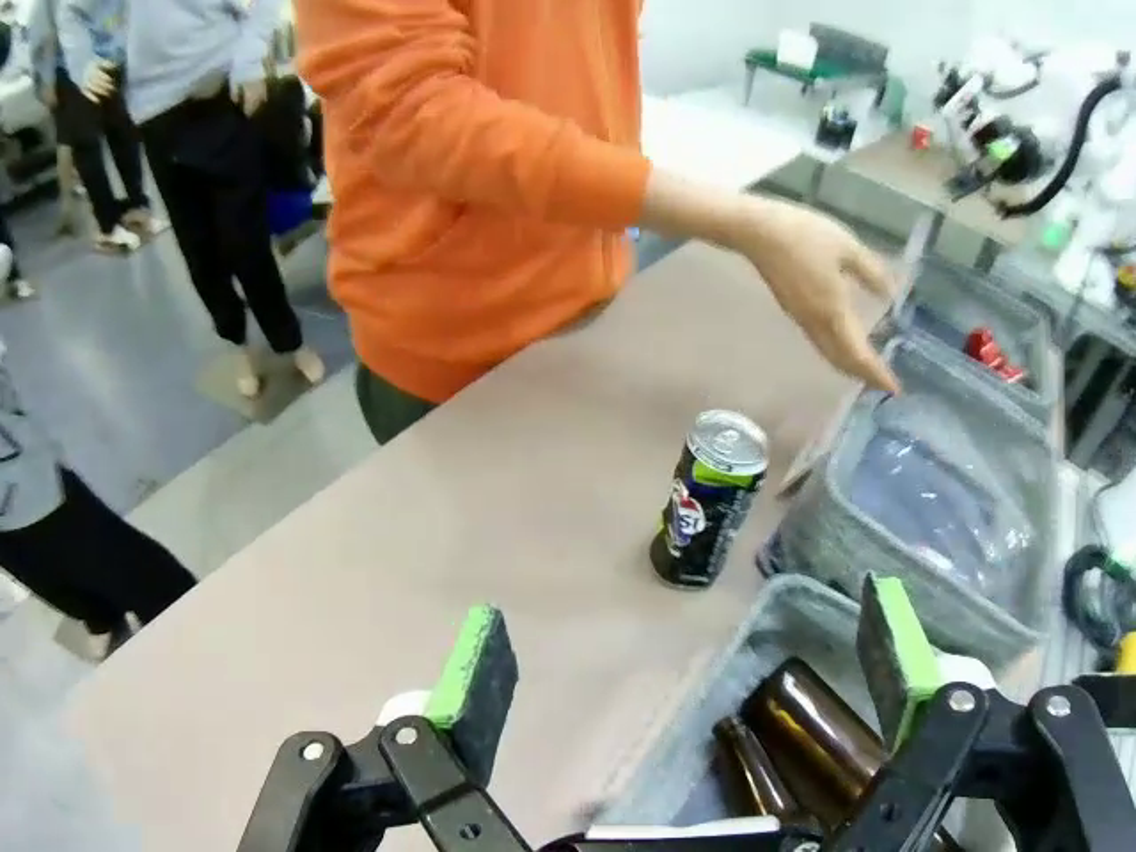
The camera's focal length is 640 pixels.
Input: Relative to the dark can at (710,503), how far left/right, up/down and forward/back is the red can at (986,348), using the camera's directions?
Output: Right: 44.5 cm, up: 15.8 cm, forward: 28.6 cm
Input: Is the dark can at (710,503) wider than 4 cm across?
Output: Yes
